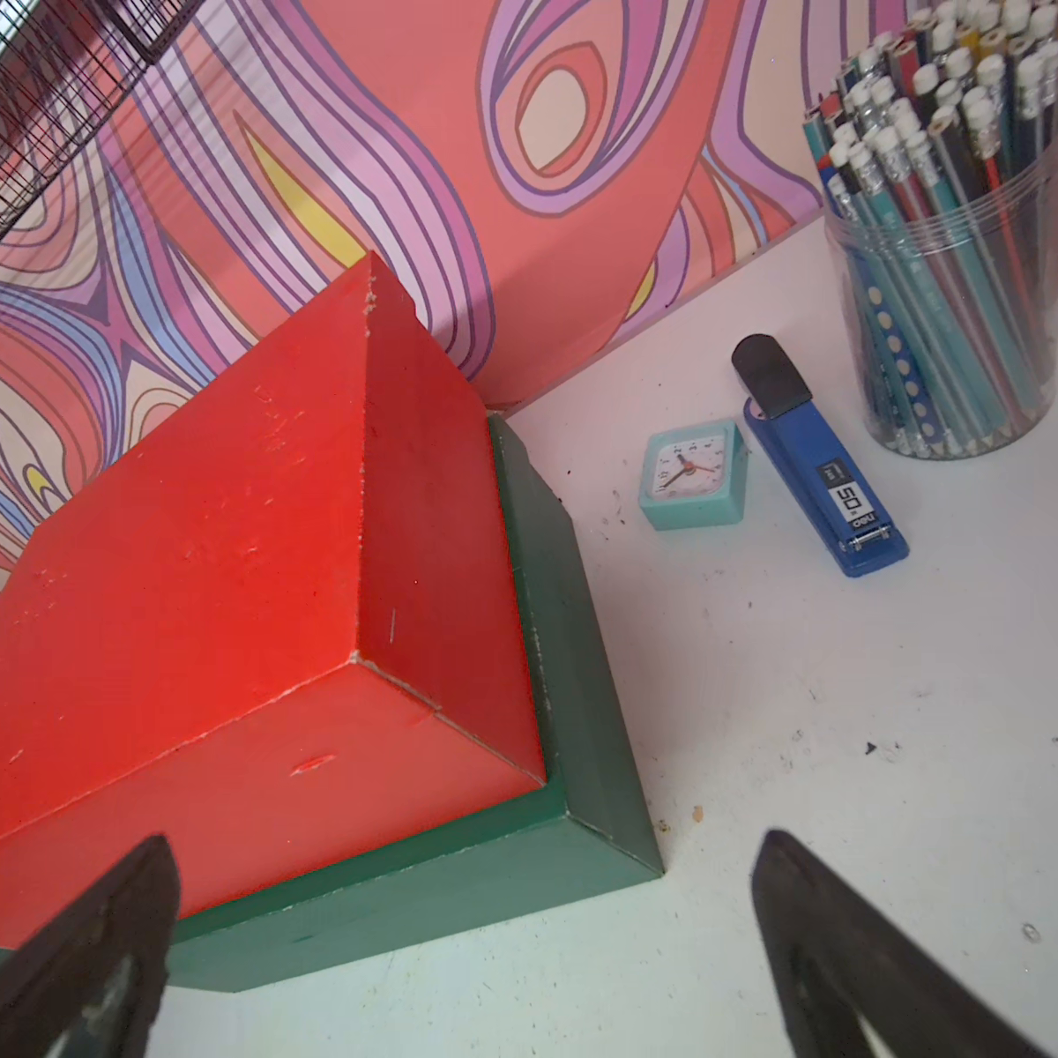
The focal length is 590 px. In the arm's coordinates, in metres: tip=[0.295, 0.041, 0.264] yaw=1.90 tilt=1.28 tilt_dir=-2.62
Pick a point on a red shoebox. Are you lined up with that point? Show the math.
Red shoebox: at (242, 674)
Spot straight below the gripper: (801, 1036)
Gap right in the picture ≈ -0.102 m
Gap up in the picture ≈ 0.074 m
Picture right, in the arm's axes = (cos(yaw), sin(yaw)) = (cos(1.90), sin(1.90)) = (-0.323, 0.946)
Picture up, in the arm's axes = (-sin(yaw), cos(yaw)) = (-0.946, -0.323)
Move = gap right × picture right + gap up × picture up = -0.102 × (-0.323, 0.946) + 0.074 × (-0.946, -0.323) = (-0.037, -0.120) m
New position = tip + move = (0.295, 0.041) + (-0.037, -0.120) = (0.258, -0.079) m
Length of the move = √((-0.037)² + (-0.120)²) = 0.126 m
Lined up (within 0.02 m)? 0.126 ≥ 0.02, so no
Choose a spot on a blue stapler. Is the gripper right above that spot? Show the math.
Blue stapler: at (812, 460)
Spot straight below the gripper: (801, 1036)
Gap right in the picture ≈ 0.099 m
Gap up in the picture ≈ 0.231 m
Picture right, in the arm's axes = (cos(yaw), sin(yaw)) = (cos(1.90), sin(1.90)) = (-0.323, 0.946)
Picture up, in the arm's axes = (-sin(yaw), cos(yaw)) = (-0.946, -0.323)
Move = gap right × picture right + gap up × picture up = 0.099 × (-0.323, 0.946) + 0.231 × (-0.946, -0.323) = (-0.251, 0.019) m
New position = tip + move = (0.295, 0.041) + (-0.251, 0.019) = (0.044, 0.060) m
Length of the move = √((-0.251)² + 0.019²) = 0.252 m
Lined up (within 0.02 m)? 0.252 ≥ 0.02, so no
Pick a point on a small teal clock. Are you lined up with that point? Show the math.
Small teal clock: at (695, 457)
Spot straight below the gripper: (801, 1036)
Gap right in the picture ≈ 0.040 m (as if seen from straight overhead; perspective puts the point's pixel left of the landing spot)
Gap up in the picture ≈ 0.288 m
Picture right, in the arm's axes = (cos(yaw), sin(yaw)) = (cos(1.90), sin(1.90)) = (-0.323, 0.946)
Picture up, in the arm's axes = (-sin(yaw), cos(yaw)) = (-0.946, -0.323)
Move = gap right × picture right + gap up × picture up = 0.040 × (-0.323, 0.946) + 0.288 × (-0.946, -0.323) = (-0.285, -0.055) m
New position = tip + move = (0.295, 0.041) + (-0.285, -0.055) = (0.010, -0.014) m
Length of the move = √((-0.285)² + (-0.055)²) = 0.290 m
Lined up (within 0.02 m)? 0.290 ≥ 0.02, so no
